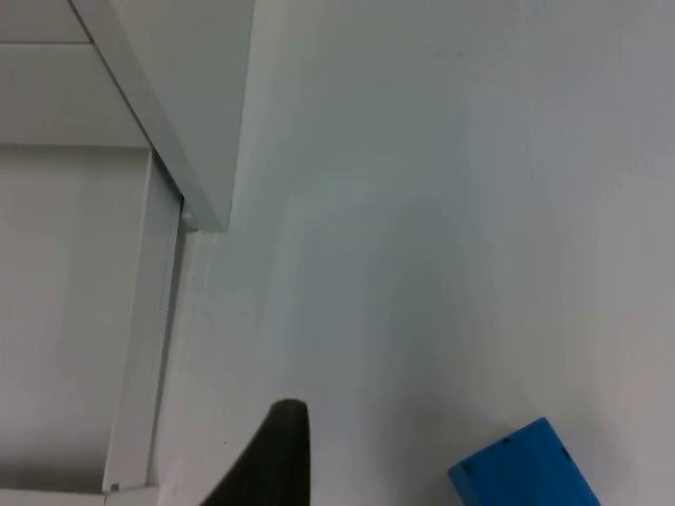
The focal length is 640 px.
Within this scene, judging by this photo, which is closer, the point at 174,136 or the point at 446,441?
the point at 174,136

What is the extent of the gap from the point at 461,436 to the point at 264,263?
0.160m

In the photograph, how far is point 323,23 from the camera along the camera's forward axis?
48.4 centimetres

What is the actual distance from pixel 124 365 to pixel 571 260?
267 mm

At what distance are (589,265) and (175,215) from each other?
0.253 m

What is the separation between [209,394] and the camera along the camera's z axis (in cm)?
37.9

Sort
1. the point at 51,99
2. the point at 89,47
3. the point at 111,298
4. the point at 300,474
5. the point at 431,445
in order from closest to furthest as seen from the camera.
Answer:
the point at 300,474 < the point at 89,47 < the point at 51,99 < the point at 431,445 < the point at 111,298

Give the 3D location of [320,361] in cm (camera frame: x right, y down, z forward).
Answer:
(-1.0, 5.4, 38.3)

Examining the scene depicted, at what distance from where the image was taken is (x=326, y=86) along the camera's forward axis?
18.14 inches

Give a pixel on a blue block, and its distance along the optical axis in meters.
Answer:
(522, 469), 0.310 meters

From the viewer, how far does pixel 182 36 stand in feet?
1.057

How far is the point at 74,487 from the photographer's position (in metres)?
0.363

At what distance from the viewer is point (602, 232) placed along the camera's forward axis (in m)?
0.406

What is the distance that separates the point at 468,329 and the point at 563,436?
7.8 centimetres

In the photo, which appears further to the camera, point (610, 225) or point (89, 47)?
point (610, 225)

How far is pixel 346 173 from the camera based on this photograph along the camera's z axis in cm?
43.2

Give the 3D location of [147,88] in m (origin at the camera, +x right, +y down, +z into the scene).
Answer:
(-0.083, -0.080, 0.283)

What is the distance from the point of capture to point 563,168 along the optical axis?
42.5 cm
